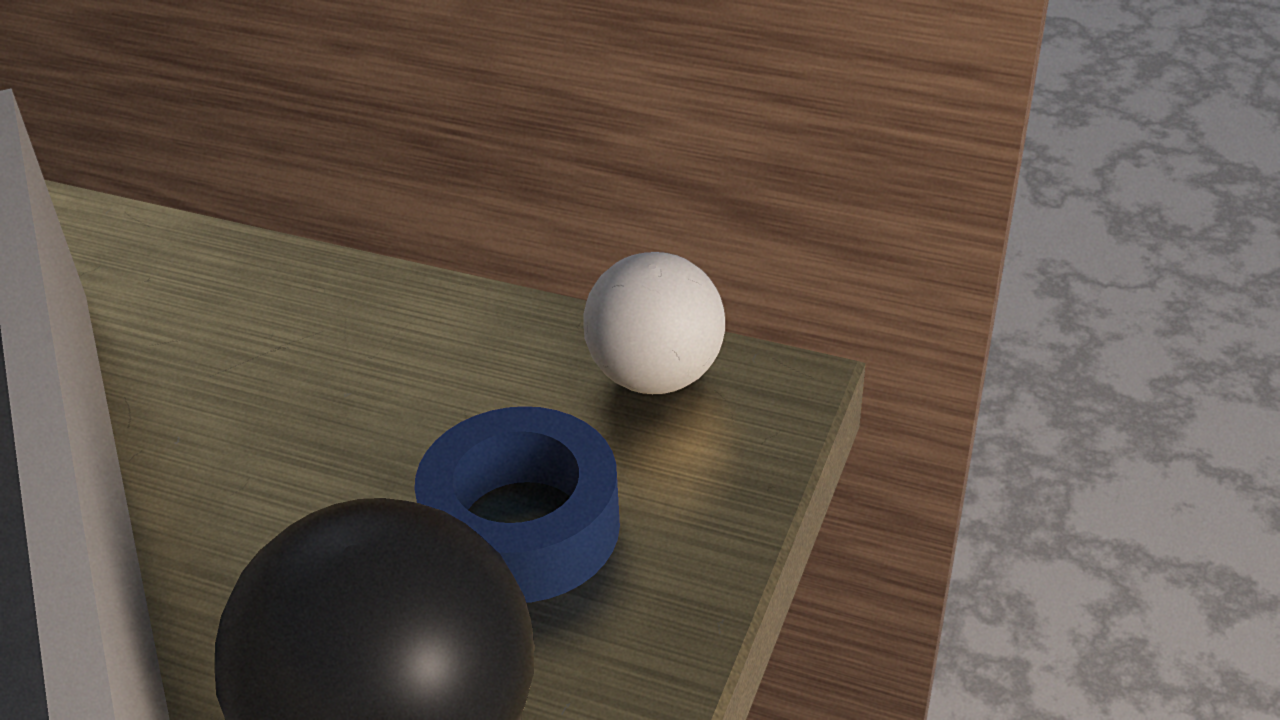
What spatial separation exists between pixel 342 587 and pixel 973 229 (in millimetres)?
487

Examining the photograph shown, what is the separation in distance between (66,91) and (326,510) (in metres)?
0.66

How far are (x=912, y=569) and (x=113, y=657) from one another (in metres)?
0.66

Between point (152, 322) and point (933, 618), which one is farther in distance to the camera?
point (933, 618)

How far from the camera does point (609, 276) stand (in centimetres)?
40.4

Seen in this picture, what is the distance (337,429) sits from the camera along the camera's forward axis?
1.358 feet

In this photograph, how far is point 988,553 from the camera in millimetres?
1207

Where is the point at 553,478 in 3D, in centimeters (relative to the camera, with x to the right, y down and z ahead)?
(-2.3, 3.2, 39.3)

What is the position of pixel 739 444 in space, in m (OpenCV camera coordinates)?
(0.027, 0.023, 0.405)

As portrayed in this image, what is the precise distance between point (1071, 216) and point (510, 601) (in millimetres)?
1349

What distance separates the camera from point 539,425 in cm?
38.5

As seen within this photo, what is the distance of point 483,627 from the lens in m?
0.29

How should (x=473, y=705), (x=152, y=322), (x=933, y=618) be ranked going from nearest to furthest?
(x=473, y=705) → (x=152, y=322) → (x=933, y=618)

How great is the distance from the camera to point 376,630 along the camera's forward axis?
0.926 ft

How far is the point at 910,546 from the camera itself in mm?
864

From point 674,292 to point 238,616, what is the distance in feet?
0.50

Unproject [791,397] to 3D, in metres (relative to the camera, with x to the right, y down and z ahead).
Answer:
(0.043, 0.011, 0.418)

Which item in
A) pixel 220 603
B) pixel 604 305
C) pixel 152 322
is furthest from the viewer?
pixel 152 322

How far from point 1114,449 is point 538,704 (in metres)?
1.05

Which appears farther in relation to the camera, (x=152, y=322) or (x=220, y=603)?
(x=152, y=322)

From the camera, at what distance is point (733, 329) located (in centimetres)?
80.6

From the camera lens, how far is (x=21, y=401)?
1.033 feet

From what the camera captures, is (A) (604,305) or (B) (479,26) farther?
(B) (479,26)
